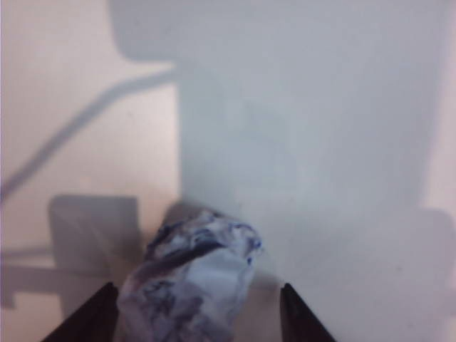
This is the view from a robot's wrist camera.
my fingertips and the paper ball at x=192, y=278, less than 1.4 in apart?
Yes

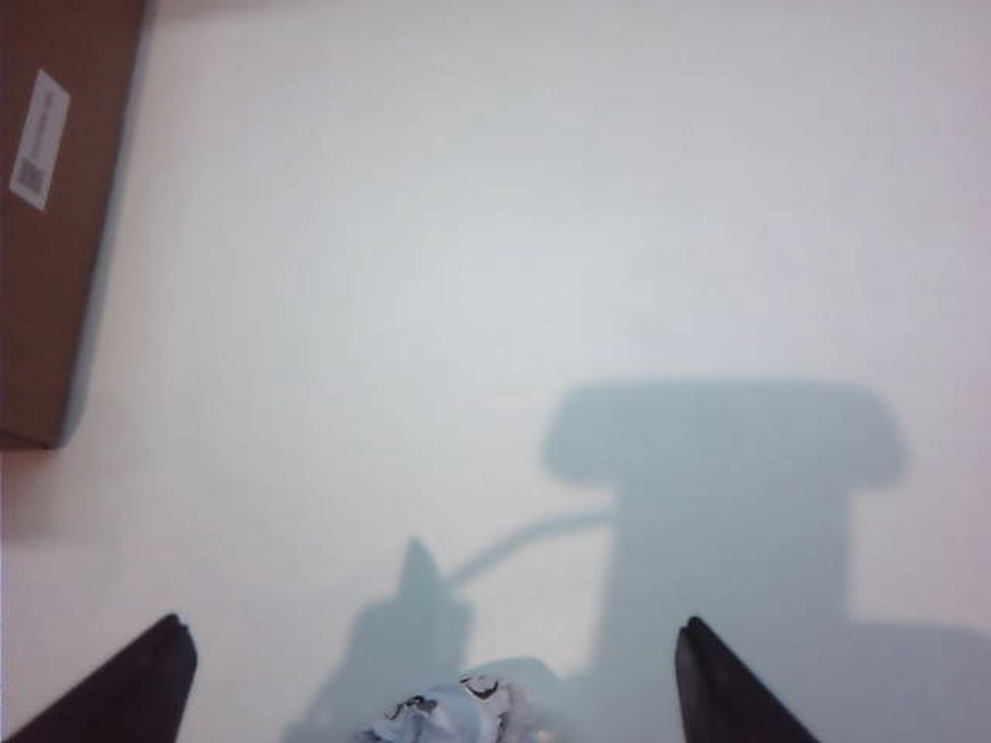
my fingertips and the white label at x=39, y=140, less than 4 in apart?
No

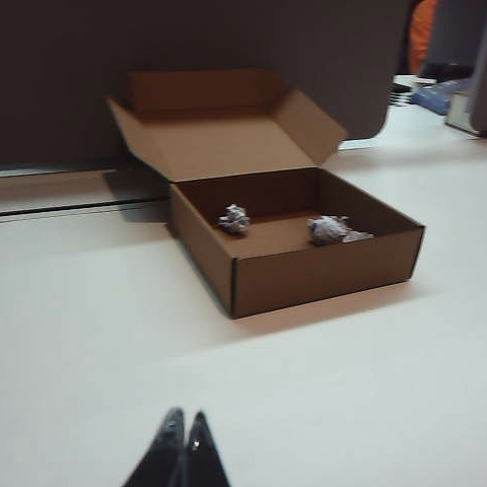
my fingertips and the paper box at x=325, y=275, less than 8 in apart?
No

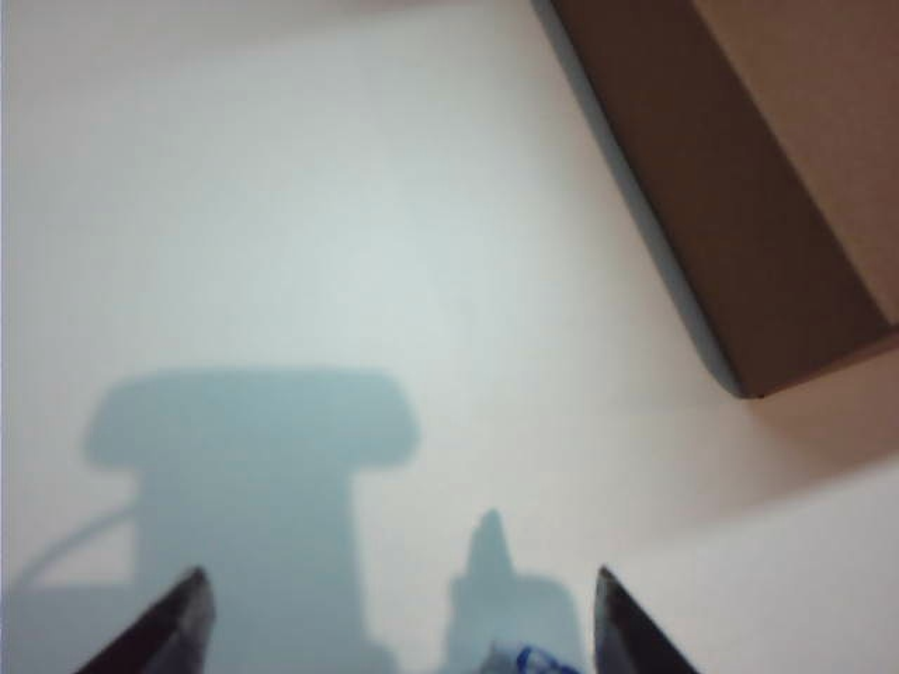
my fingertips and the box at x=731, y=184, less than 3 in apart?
No

